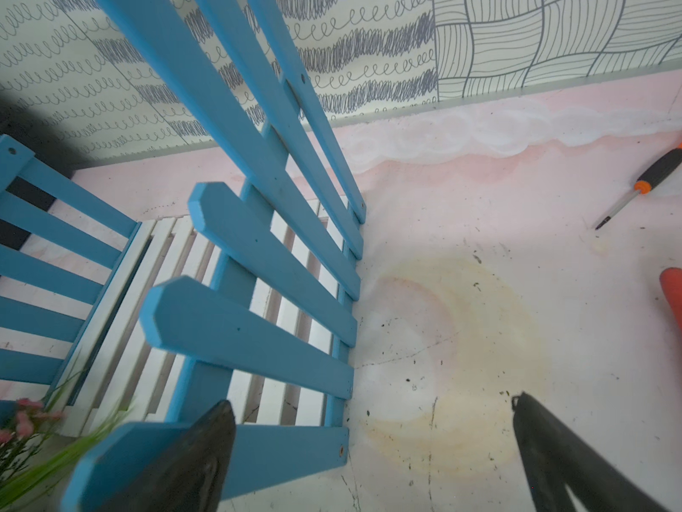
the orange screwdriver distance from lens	23 cm
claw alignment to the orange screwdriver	Right: 24 cm, up: 5 cm
